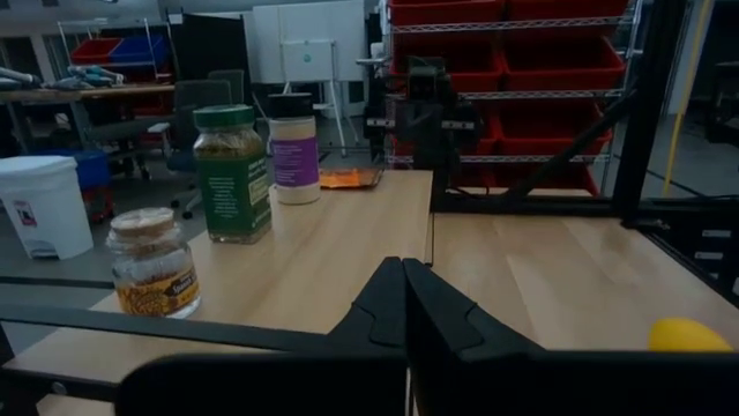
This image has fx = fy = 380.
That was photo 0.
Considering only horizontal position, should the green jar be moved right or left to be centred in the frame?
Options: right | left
right
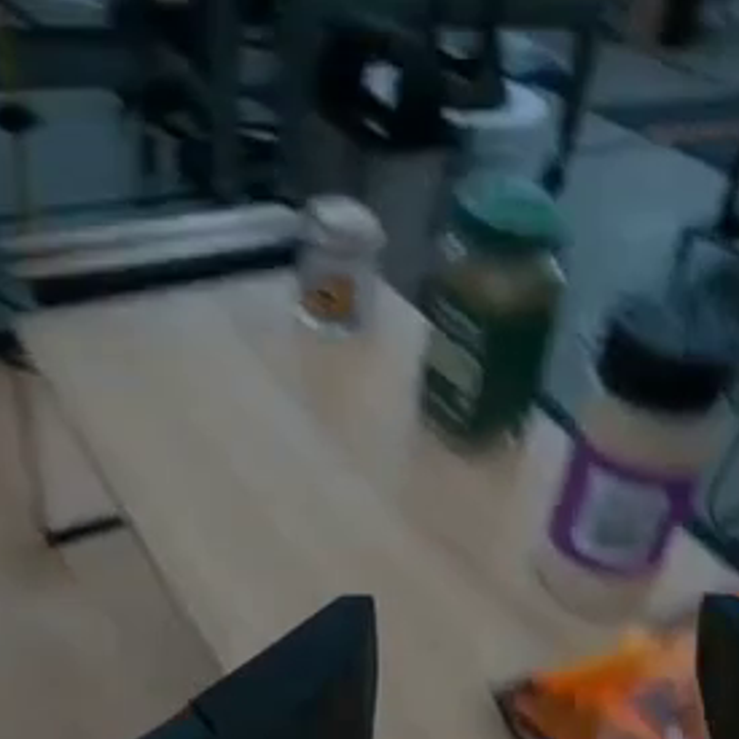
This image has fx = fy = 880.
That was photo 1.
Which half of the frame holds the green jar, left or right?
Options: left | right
right
